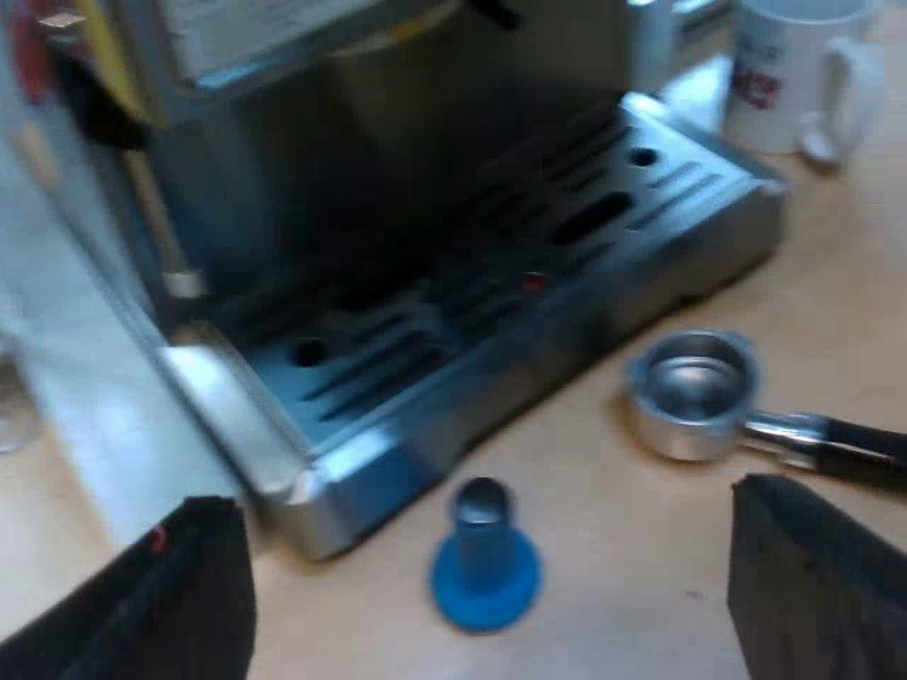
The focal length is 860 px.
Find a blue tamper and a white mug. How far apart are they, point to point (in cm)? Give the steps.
Blue tamper: at (485, 558), depth: about 34.7 cm
White mug: at (794, 71), depth: about 52.9 cm
Gap across the image: about 32.1 cm
Depth gap = 52.9 - 34.7 = 18.2 cm
Straight-line distance = sqrt(gap across the image^2 + depth gap^2) = sqrt(32.1^2 + 18.2^2) = 36.9 cm
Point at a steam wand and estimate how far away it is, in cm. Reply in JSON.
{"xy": [156, 225], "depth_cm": 38.8}
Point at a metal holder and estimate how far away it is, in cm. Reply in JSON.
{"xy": [695, 395], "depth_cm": 42.7}
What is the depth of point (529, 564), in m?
0.378
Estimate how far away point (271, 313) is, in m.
0.435
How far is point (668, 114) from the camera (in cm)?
52.3
